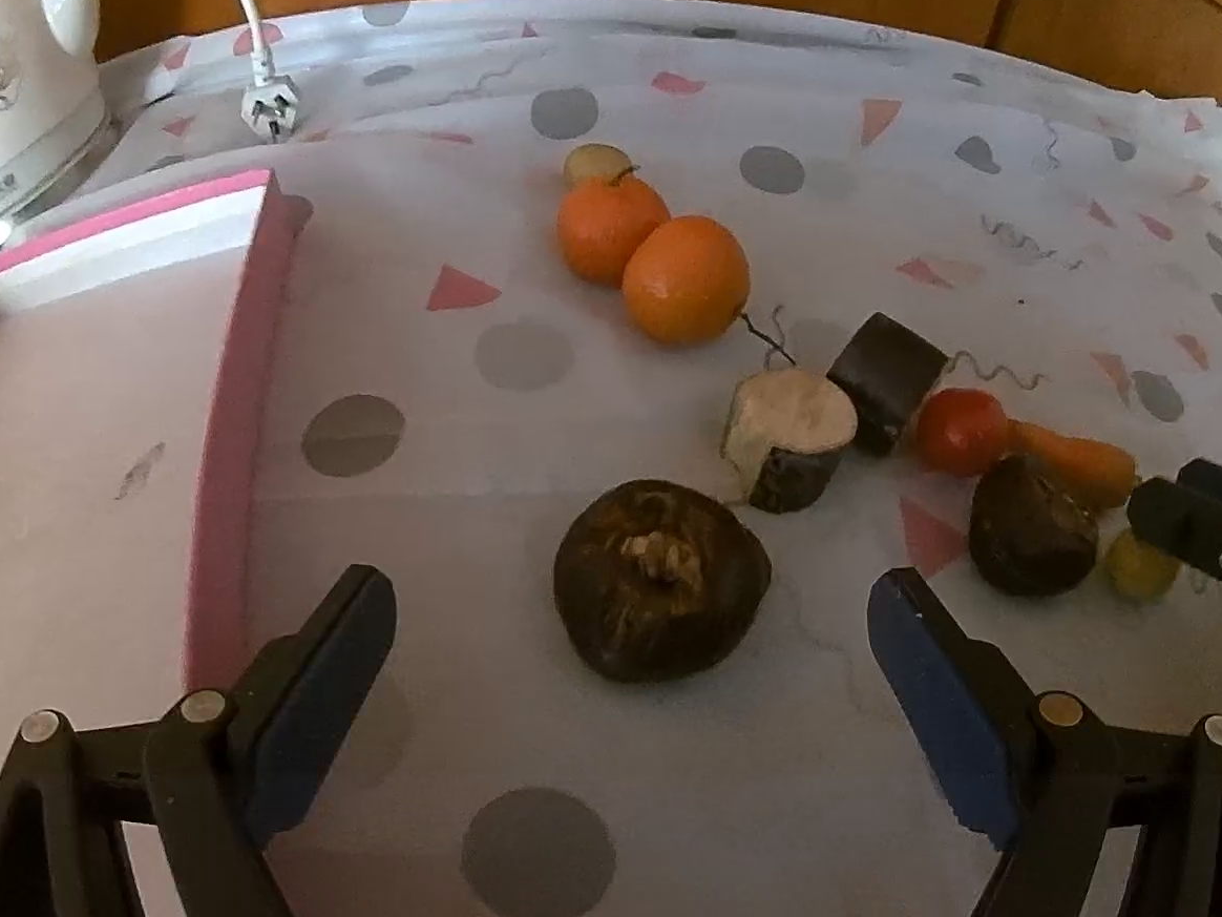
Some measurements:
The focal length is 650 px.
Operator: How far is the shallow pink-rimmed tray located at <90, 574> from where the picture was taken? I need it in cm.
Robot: 12.7
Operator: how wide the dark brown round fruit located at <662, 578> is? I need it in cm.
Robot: 4.5
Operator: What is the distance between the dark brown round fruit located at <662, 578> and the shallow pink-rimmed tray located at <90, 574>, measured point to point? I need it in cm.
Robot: 15.8
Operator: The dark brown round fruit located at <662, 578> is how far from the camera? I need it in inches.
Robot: 5.0
